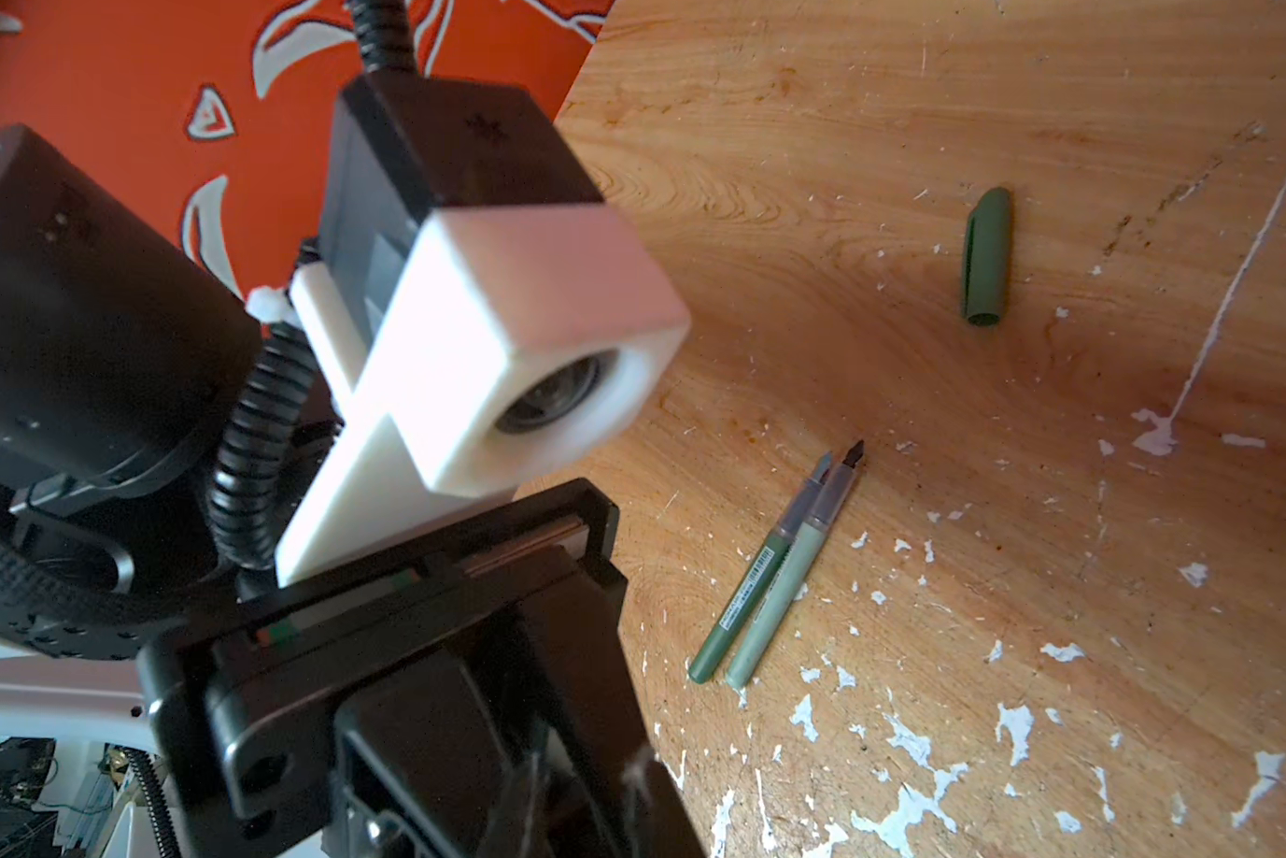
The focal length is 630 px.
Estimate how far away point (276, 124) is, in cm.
57.6
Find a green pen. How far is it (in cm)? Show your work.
Position in the image: (768, 558)
Edges: (695, 682), (830, 453)
Span in pixels = √((830 - 695)² + (682 - 453)²) = 266 px
Physical span ≈ 12.4 cm
Depth = focal length · physical span / span in pixels = 630 · 12.4 / 266 = 29.4 cm
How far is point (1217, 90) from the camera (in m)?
0.238
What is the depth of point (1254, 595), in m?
0.191
